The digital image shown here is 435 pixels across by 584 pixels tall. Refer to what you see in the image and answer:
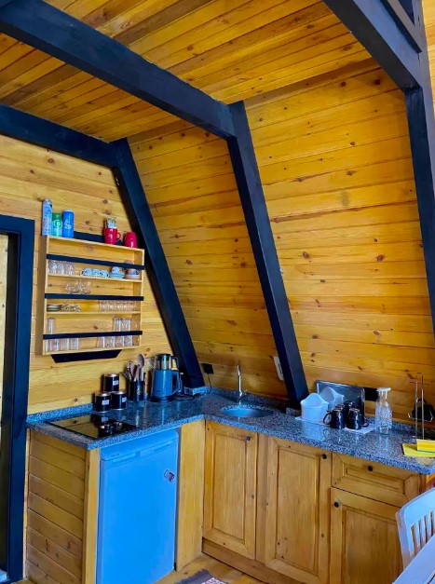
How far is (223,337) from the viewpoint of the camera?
325cm

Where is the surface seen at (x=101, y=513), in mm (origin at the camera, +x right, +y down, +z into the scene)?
(-574, 1092, 2203)

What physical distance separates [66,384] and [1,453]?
50 cm

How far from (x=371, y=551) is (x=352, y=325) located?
43.9 inches

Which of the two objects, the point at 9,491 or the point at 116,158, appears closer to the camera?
the point at 9,491

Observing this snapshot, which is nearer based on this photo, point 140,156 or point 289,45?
point 289,45

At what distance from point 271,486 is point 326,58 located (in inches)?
85.2

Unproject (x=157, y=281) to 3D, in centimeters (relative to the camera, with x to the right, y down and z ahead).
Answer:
(-43, -7, 319)

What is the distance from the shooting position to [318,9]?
1.56 m

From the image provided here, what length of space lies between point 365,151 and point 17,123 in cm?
179

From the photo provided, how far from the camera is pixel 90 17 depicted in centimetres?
159

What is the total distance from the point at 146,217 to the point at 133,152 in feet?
1.42

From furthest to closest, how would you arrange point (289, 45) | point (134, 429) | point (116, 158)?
point (116, 158)
point (134, 429)
point (289, 45)

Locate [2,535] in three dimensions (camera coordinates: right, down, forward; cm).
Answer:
(-118, 134, 246)

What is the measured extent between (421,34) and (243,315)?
1.86 metres

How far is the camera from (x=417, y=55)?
66.2 inches

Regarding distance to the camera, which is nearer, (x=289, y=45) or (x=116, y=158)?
(x=289, y=45)

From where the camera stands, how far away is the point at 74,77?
2.00 m

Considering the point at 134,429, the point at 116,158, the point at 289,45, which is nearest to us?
the point at 289,45

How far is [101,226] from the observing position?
9.69ft

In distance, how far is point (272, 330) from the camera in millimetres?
2645

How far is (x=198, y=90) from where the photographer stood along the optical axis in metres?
2.09

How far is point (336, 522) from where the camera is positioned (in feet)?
7.33
